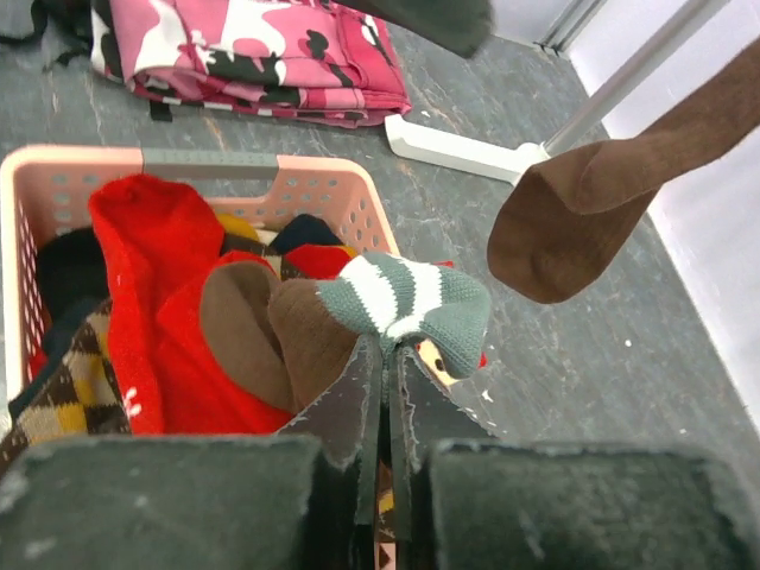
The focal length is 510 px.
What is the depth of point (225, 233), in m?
0.31
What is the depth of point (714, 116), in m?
0.23
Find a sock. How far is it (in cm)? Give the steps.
Position in the image: (236, 327)
Opposite edges: (233, 262), (255, 396)
Apparent size = sqrt((255 - 233)^2 + (396 - 262)^2) = 136 px
True size ≈ 6.2 cm
Distance = focal length * true size / apparent size = 510 * 6.2 / 136 = 23.2 cm
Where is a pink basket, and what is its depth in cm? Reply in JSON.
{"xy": [50, 175], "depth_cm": 26.7}
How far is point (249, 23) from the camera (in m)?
0.45
